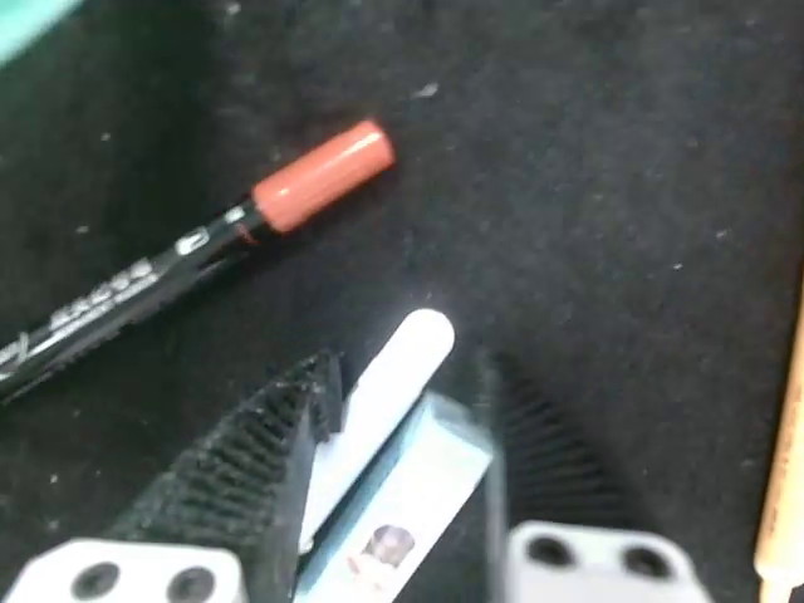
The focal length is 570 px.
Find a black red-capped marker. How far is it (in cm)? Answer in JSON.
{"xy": [190, 258], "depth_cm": 11.0}
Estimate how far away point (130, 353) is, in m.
0.125
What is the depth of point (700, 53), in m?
0.107
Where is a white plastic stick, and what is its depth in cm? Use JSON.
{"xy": [421, 343], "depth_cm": 12.0}
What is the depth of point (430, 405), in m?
0.122
